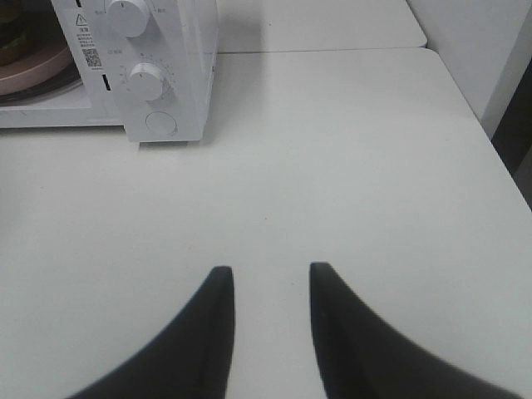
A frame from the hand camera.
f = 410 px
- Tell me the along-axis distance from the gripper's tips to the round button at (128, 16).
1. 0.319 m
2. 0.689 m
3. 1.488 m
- 1
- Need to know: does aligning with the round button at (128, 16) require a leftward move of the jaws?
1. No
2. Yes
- 2
